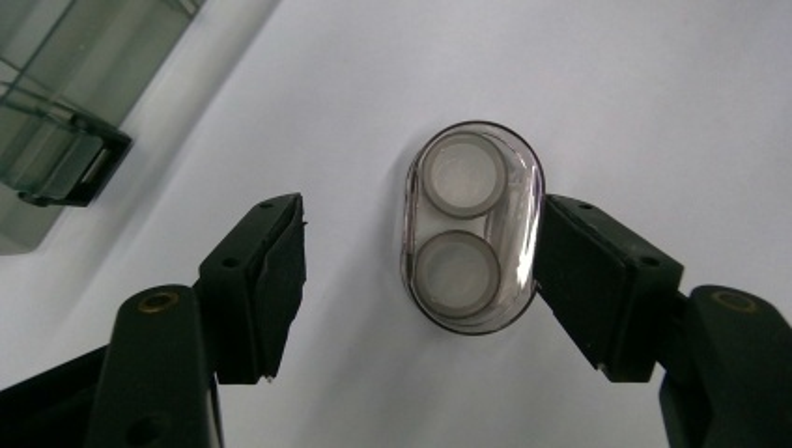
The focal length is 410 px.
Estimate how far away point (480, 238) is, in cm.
12.4
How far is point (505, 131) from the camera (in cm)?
12.4
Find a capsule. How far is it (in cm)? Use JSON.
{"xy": [473, 239], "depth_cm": 12.3}
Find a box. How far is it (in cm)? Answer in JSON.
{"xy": [64, 159], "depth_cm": 10.9}
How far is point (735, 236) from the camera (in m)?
0.145
